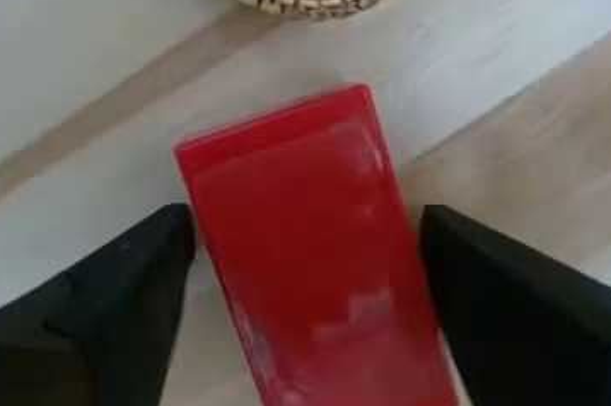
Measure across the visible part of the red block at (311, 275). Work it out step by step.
Actual span ≈ 3.3 cm
Edges: (230, 302), (415, 243)
Span in pixels = √((415 − 230)² + (302 − 243)²) = 194 px
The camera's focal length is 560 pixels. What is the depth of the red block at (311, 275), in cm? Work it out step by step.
Depth = focal length × actual span / span in pixels = 560 × 3.3 / 194 = 9.5 cm
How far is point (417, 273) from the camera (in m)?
0.094
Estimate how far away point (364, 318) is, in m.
0.094
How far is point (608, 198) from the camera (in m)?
0.111
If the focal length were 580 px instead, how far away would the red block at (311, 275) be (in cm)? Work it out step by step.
Depth = focal length × actual span / span in pixels = 580 × 3.3 / 194 = 9.9 cm
